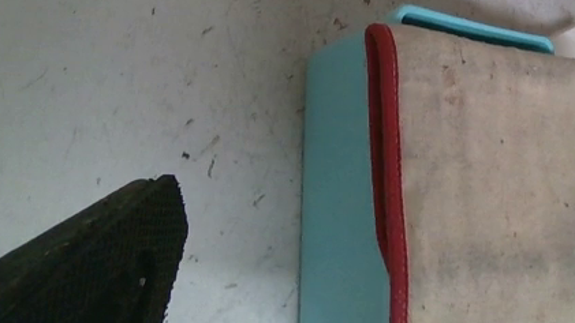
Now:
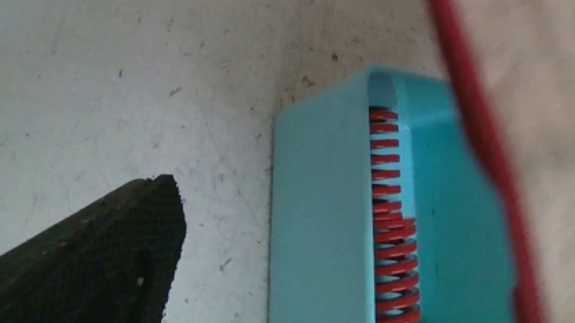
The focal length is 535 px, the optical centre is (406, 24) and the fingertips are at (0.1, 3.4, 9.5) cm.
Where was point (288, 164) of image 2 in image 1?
[320, 108]
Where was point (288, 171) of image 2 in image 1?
[320, 114]
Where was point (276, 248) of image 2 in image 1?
[308, 188]
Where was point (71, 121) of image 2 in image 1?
[107, 57]
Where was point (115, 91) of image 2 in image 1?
[148, 29]
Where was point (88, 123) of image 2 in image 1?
[123, 59]
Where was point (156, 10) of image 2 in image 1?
out of view
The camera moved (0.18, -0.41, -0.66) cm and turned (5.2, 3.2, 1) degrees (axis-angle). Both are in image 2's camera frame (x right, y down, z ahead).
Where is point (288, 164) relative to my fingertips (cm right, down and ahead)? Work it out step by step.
Same point in image 1: (320, 108)
Lens distortion: small
Corrected for the turn = (320, 108) rotated by (-5.2, -3.2, -1) degrees = (289, 162)
Shift in y = 162 - 164 = -2 px, too small to triangulate
Depth by eye ≈ 23.8 cm
Right of the camera = (x - centre x) · depth / focal length = (288 - 406) · 23.8 / 535 = -5.2 cm
Down from the camera = (y - centre y) · depth / focal length = (164 - 24) · 23.8 / 535 = 6.2 cm
Offset = (right, down, depth) - fingertips = (-5.2, 6.2, 23.8) - (0.1, 3.4, 9.5) = (-5.3, 2.8, 14.3) cm
Between the fingers? no
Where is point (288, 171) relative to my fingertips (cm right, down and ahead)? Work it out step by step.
Same point in image 1: (320, 114)
Lens distortion: small
Corrected for the turn = (320, 114) rotated by (-5.2, -3.2, -1) degrees = (289, 168)
Shift in y = 168 - 171 = -3 px, too small to triangulate
Depth by eye ≈ 23.7 cm
Right of the camera = (x - centre x) · depth / focal length = (288 - 406) · 23.7 / 535 = -5.2 cm
Down from the camera = (y - centre y) · depth / focal length = (171 - 24) · 23.7 / 535 = 6.5 cm
Offset = (right, down, depth) - fingertips = (-5.2, 6.5, 23.7) - (0.1, 3.4, 9.5) = (-5.3, 3.1, 14.2) cm
Between the fingers? no
